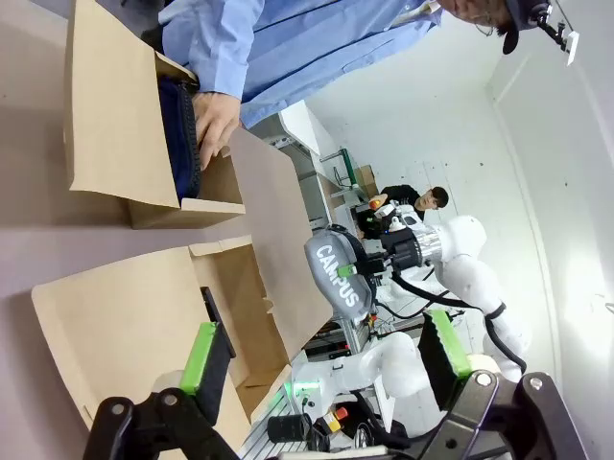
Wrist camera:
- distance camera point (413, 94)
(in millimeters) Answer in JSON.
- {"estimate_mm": 3125}
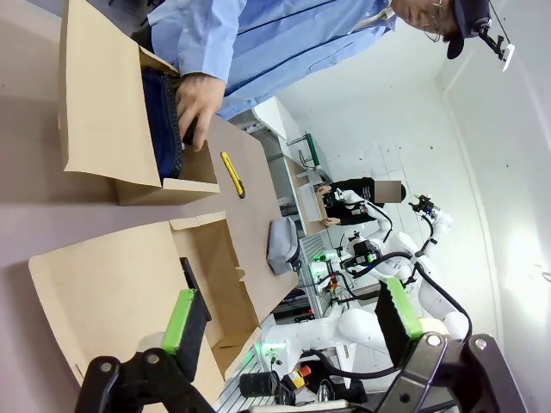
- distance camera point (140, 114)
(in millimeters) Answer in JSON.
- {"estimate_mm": 379}
